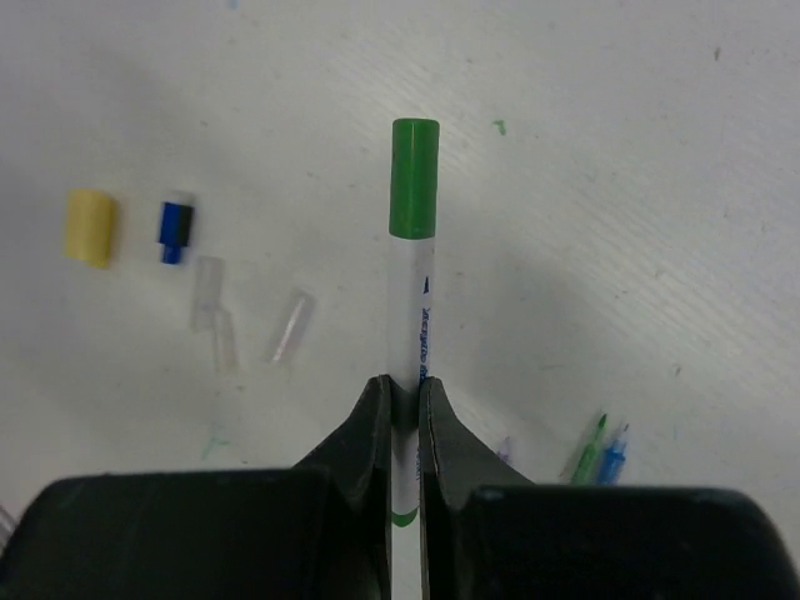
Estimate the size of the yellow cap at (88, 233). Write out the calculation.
Actual span ~ 3.9 cm
Opposite edges: (85, 260), (93, 190)
Span in pixels = sqrt((93 - 85)**2 + (260 - 190)**2) = 70 px
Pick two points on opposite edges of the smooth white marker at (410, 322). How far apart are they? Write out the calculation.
Actual span ~ 1.2 cm
Opposite edges: (388, 321), (430, 323)
Span in pixels = sqrt((430 - 388)**2 + (323 - 321)**2) = 42 px
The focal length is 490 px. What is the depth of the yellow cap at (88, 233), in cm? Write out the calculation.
Depth = focal length * actual span / span in pixels = 490 * 3.9 / 70 = 27.3 cm
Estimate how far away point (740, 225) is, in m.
0.20
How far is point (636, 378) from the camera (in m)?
0.21
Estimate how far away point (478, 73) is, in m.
0.22
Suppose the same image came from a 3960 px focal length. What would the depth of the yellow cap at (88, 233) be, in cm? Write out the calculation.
Depth = focal length * actual span / span in pixels = 3960 * 3.9 / 70 = 220.6 cm
